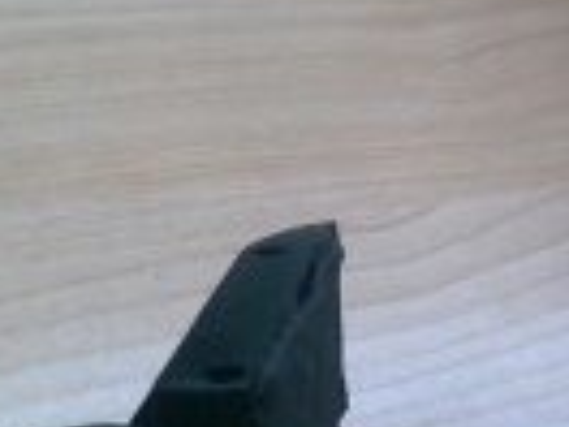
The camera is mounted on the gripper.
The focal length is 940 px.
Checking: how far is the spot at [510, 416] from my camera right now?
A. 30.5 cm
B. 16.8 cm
B

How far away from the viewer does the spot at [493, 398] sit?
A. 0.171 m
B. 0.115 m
A

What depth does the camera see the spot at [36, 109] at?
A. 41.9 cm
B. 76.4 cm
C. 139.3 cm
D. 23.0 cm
D

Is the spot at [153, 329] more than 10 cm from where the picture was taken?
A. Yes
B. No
A

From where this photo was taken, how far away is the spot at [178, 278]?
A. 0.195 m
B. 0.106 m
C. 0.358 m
A

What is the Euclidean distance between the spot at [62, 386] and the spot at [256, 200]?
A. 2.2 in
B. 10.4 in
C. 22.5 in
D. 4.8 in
A

